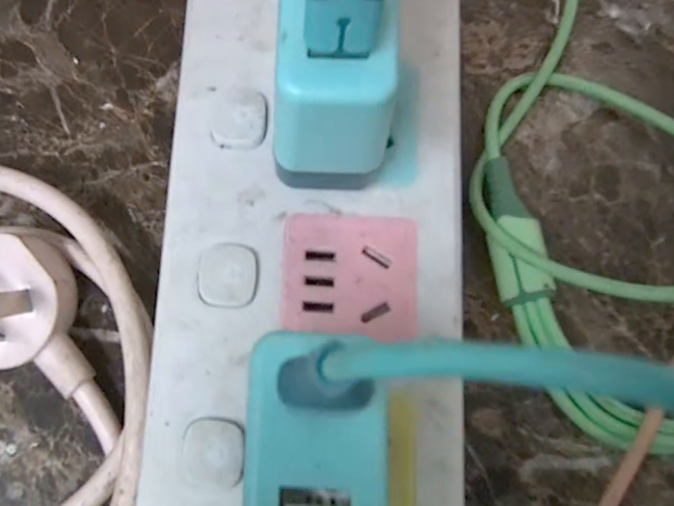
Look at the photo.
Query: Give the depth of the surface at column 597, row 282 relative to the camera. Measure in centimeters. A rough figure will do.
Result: Approximately 19 cm
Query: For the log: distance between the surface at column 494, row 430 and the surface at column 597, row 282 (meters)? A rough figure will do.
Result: Approximately 0.05 m
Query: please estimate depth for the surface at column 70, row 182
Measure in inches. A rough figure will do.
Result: Approximately 8 in
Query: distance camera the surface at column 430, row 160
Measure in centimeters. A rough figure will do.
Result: Approximately 19 cm
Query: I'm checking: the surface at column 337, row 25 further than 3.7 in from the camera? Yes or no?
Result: Yes
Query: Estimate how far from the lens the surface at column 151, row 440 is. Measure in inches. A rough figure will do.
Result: Approximately 7 in
